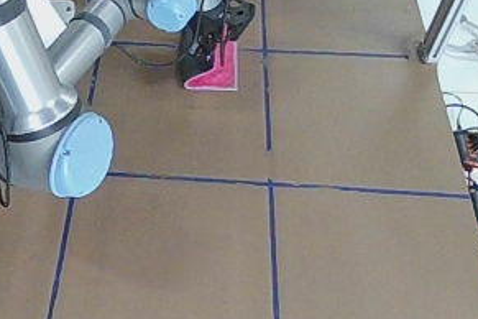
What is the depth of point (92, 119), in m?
0.804
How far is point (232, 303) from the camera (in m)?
1.086
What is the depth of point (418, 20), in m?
1.526
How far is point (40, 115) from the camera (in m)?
0.776
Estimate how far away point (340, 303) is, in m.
1.085
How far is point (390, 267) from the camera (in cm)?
112.5
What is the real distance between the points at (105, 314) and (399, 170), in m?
0.677
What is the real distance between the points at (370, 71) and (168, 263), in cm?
70.0
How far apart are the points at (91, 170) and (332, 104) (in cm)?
73.8
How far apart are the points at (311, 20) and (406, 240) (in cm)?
64.7
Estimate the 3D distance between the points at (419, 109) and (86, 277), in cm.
82.7
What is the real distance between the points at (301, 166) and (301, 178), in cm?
3.0
